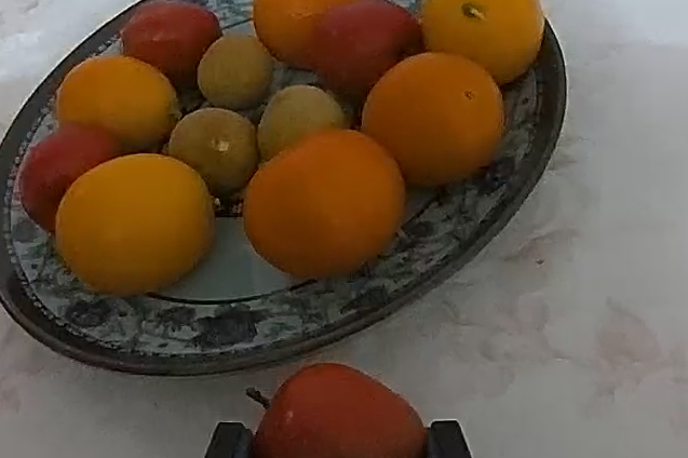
Question: Sliding the red apple at 67,151 straight sideways in the image until it meets the red fruit at 337,449, which direction would it travel: right or left? Return JSON.
Answer: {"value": "right"}

Question: Pushing a blind up over this picture from the bottom, which disappears first: the orange at 325,205 or the red fruit at 337,449? Return JSON.
Answer: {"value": "the red fruit"}

Question: Sweeping the red fruit at 337,449 farther from the red apple at 67,151: fingers go on which side of the red fruit at 337,449, right or left, in the camera view? Return JSON.
Answer: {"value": "left"}

Question: After flipping this image so left swaps with right, is the blue patterned plate at 234,312 on the left or right? Return JSON.
Answer: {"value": "right"}

Question: If a horizontal line swept down the image from its top edge, which would it touch first, the red fruit at 337,449 or the orange at 325,205? Return JSON.
Answer: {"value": "the orange"}

